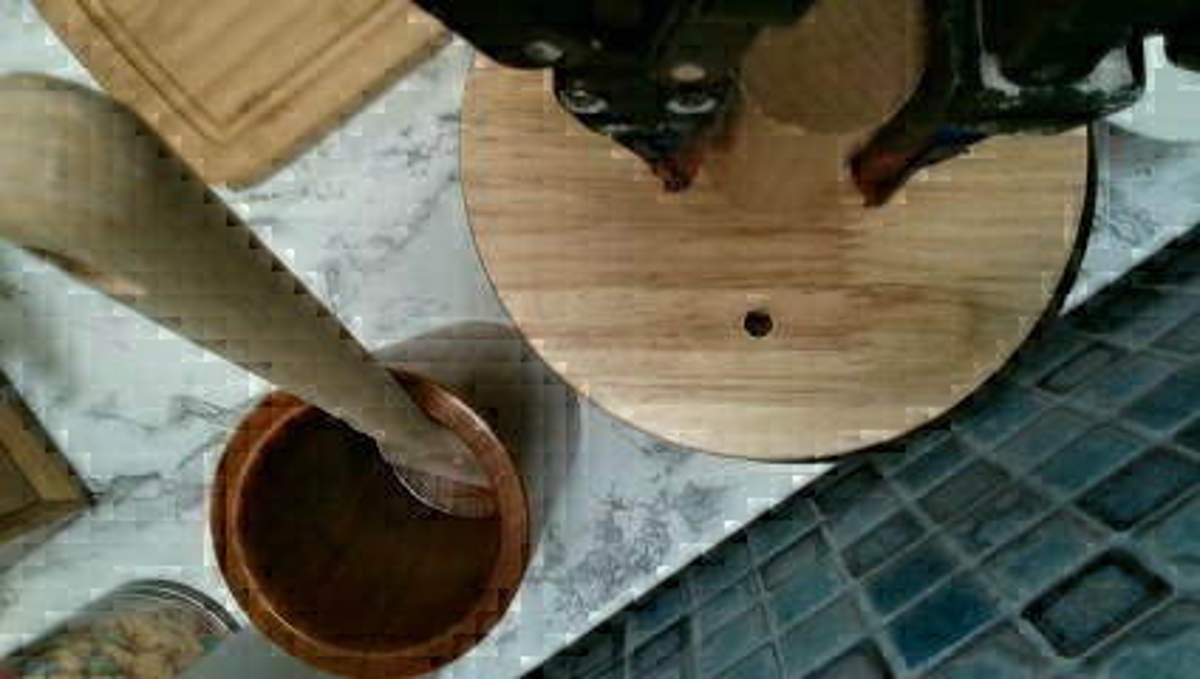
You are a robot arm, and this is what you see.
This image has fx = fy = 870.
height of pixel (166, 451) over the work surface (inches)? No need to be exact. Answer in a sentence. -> It's 0 inches up.
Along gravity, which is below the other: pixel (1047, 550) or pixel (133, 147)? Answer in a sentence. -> It's pixel (1047, 550).
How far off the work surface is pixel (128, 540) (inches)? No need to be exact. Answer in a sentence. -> It's 0 inches up.
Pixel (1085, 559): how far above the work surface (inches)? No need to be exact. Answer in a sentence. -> Its height is 6 inches.
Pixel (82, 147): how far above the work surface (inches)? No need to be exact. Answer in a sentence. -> Its height is 12 inches.
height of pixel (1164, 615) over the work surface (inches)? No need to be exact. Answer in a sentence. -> Its height is 7 inches.
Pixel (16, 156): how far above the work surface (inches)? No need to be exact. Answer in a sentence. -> It's 12 inches up.
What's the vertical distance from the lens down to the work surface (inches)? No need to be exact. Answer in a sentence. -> The camera is at 15 inches.
